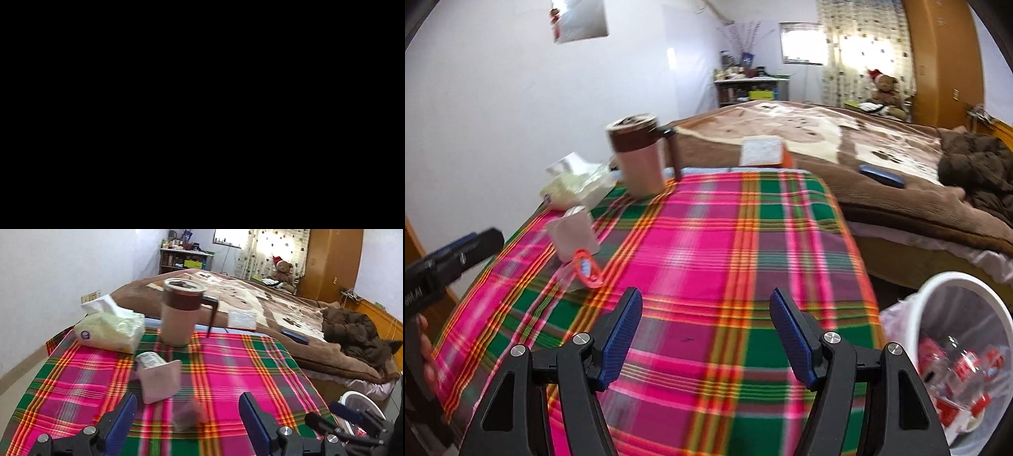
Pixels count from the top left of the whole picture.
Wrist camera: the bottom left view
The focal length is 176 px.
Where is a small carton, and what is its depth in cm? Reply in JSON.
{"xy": [161, 381], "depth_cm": 24.1}
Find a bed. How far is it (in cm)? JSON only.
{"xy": [275, 312], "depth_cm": 100.2}
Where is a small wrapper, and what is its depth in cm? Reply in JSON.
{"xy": [190, 416], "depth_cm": 23.3}
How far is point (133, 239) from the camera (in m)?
1.54
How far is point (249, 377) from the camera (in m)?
0.33
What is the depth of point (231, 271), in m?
2.49
